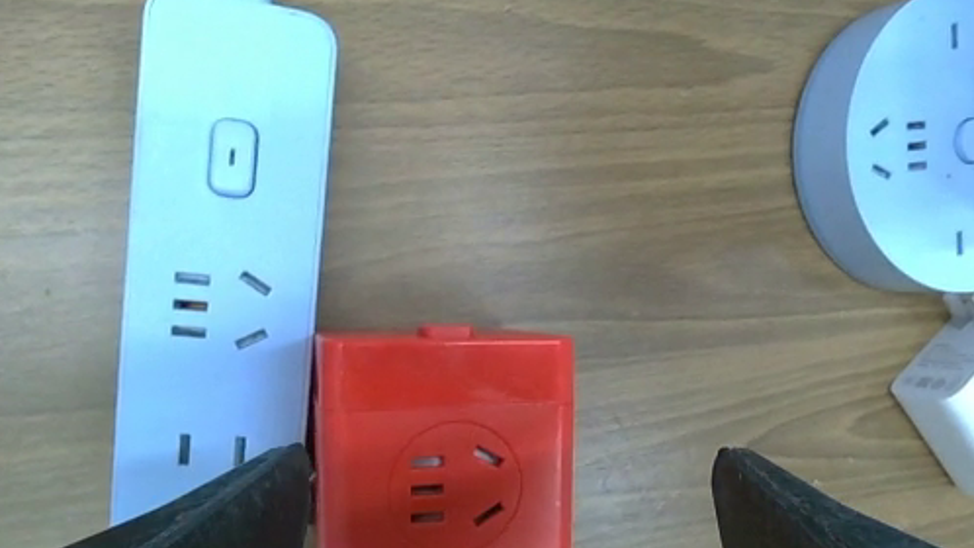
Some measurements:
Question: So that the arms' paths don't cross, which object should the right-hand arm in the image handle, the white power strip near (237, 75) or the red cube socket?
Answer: the red cube socket

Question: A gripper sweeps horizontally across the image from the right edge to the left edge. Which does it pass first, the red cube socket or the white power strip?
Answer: the red cube socket

